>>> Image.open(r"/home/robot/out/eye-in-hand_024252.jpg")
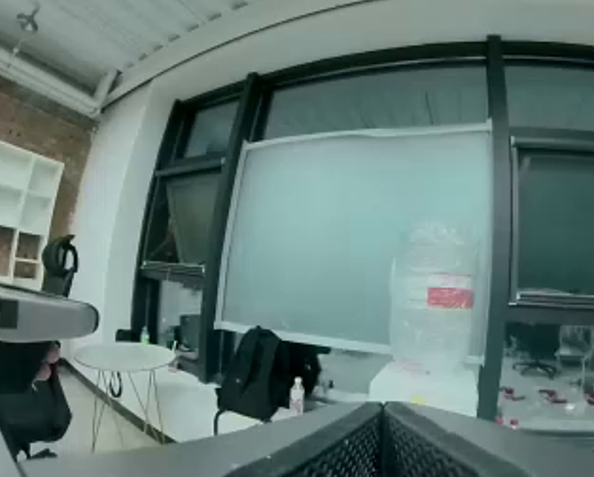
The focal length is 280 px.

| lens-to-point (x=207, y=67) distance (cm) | 218.3 |
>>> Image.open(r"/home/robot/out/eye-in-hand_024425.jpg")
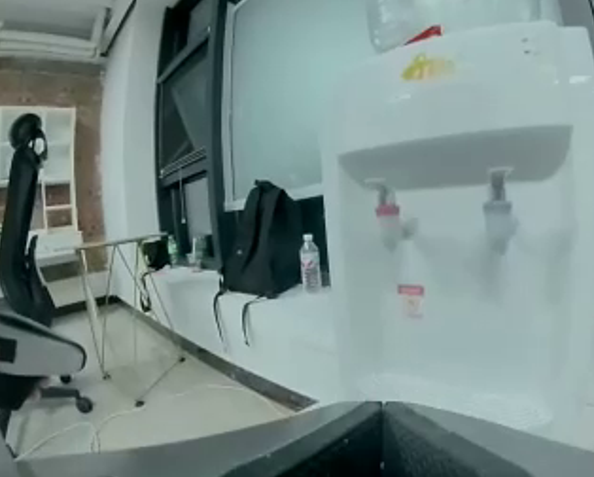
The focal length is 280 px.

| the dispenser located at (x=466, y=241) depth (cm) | 26.2 |
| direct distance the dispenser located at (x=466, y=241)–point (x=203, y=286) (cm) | 137.7 |
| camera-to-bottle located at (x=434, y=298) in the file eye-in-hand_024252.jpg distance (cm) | 70.1 |
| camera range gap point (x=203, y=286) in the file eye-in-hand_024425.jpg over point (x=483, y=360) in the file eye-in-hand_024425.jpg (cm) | 120.7 |
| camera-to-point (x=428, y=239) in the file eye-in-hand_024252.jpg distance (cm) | 73.6 |
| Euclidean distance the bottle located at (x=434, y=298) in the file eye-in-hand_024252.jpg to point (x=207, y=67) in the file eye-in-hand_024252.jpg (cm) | 239.6 |
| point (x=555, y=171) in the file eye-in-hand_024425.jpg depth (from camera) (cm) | 18.7 |
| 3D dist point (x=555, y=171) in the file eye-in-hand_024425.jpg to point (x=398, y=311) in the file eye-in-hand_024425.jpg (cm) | 23.4 |
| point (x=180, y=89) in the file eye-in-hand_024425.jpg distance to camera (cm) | 215.8 |
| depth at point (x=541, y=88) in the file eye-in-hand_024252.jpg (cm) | 113.9 |
